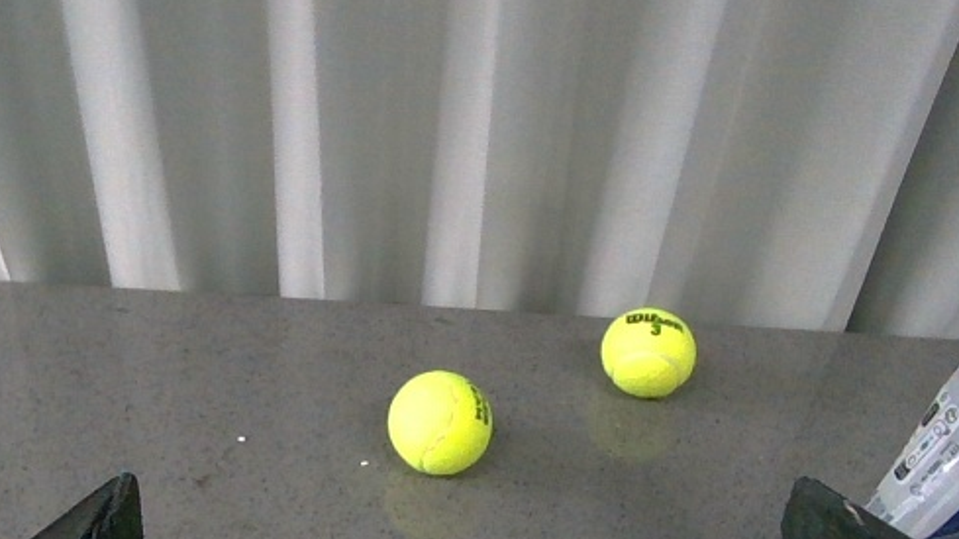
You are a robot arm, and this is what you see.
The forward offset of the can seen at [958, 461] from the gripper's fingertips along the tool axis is 14.6 cm.
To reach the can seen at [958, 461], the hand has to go right.
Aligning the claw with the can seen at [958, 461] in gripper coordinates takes 20.1 cm right and 10.9 cm down.
